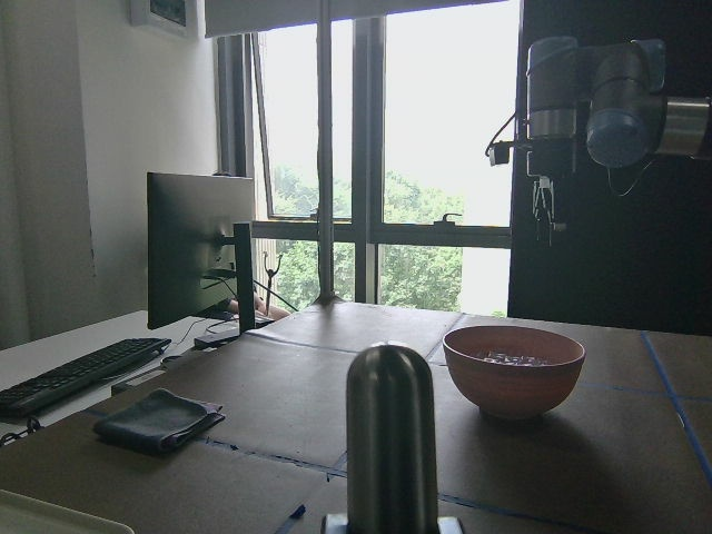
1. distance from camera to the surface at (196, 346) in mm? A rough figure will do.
about 1348 millimeters
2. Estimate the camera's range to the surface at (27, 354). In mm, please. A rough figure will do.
about 1312 millimeters
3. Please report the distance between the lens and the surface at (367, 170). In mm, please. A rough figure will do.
about 2886 millimeters
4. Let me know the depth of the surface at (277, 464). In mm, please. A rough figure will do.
about 606 millimeters
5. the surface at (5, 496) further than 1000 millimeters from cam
no
